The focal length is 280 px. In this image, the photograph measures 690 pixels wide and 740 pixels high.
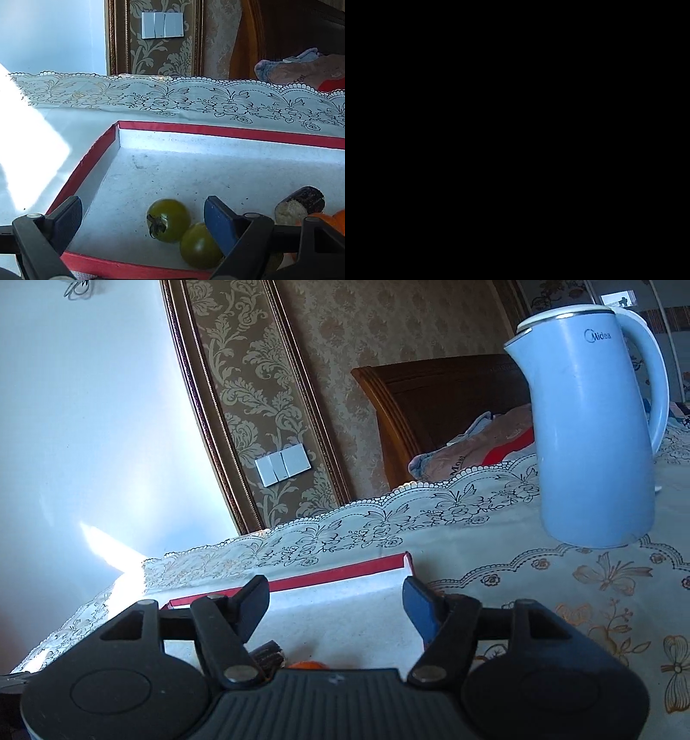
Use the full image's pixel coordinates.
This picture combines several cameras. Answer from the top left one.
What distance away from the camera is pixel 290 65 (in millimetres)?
1145

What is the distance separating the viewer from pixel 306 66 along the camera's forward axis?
1163mm

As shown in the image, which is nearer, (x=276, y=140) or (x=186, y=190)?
(x=186, y=190)

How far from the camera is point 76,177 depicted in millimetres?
229

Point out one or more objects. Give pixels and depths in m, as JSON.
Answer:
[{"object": "red-rimmed shallow box", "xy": [236, 133], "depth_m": 0.318}]

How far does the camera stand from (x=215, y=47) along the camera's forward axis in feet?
3.813

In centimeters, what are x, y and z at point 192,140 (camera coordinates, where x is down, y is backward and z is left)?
(0.1, -32.2, -2.3)

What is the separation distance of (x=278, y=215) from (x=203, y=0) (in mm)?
1023

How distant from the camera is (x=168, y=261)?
191mm

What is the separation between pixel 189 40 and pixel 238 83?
498 millimetres

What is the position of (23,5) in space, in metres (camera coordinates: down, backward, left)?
(-0.389, -0.648, 0.418)

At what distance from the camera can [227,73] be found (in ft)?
4.182

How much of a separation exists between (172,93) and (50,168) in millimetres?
301

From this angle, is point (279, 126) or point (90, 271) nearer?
point (90, 271)

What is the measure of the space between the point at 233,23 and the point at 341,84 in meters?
0.595

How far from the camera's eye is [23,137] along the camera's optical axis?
1.115 ft

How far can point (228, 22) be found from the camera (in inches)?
45.70

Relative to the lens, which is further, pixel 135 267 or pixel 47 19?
pixel 47 19
